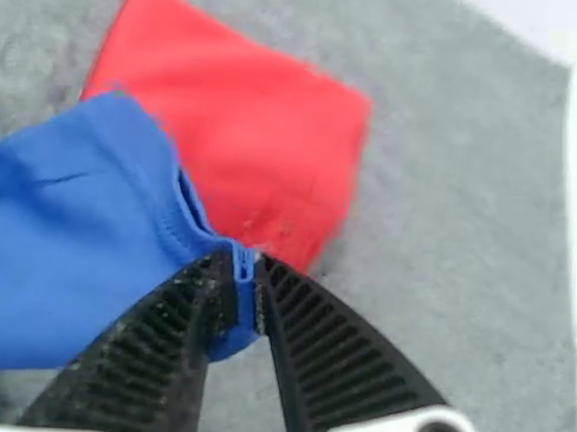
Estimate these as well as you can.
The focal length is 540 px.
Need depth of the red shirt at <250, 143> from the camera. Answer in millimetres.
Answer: ~291 millimetres.
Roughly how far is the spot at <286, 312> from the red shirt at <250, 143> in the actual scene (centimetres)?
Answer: ~18.9 centimetres.
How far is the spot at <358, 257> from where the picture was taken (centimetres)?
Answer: ~36.2 centimetres.
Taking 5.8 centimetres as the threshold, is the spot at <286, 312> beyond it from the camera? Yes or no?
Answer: Yes.
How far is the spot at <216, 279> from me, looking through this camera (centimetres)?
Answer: ~12.3 centimetres.
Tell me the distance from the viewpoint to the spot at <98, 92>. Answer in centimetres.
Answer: ~26.7 centimetres.
